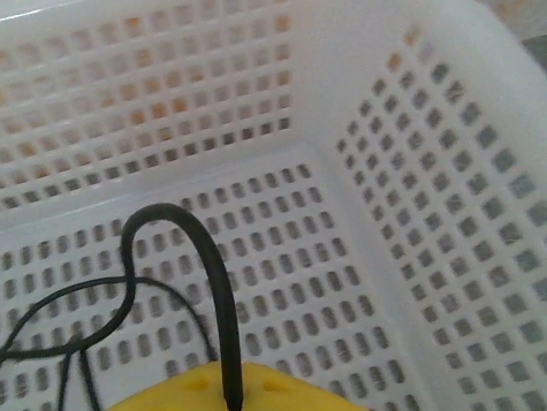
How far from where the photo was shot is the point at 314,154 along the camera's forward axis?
249 mm

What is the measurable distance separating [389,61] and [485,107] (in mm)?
50

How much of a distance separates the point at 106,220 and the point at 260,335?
0.098 m

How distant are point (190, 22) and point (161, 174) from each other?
0.082 metres

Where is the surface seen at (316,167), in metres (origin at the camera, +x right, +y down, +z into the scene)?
(0.023, -0.020, 0.248)

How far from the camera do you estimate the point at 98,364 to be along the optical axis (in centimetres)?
19.6

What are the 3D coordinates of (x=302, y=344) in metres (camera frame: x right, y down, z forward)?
(0.013, 0.064, 0.206)

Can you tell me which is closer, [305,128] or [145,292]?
[145,292]

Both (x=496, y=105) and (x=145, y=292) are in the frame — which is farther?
(x=145, y=292)

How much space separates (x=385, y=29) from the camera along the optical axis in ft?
0.613

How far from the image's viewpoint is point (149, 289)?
0.212 meters

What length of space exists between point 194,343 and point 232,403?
13.6cm

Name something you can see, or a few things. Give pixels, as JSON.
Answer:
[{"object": "black cable", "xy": [214, 279]}]

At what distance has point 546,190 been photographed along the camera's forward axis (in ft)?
0.466

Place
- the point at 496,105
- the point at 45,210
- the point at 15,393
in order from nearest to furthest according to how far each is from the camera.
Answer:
the point at 496,105 → the point at 15,393 → the point at 45,210

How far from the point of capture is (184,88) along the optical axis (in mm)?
210

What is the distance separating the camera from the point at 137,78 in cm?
19.7

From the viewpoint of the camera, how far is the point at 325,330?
0.685 ft
